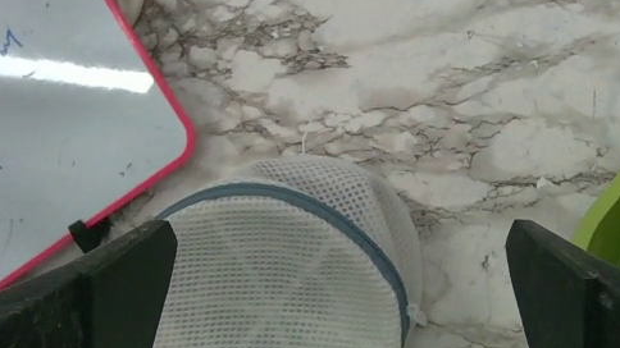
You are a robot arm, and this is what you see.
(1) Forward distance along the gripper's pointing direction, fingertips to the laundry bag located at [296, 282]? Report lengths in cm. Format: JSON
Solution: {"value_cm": 6.5}
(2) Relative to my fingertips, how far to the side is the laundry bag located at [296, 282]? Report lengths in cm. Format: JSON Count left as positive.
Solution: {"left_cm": 2.9}
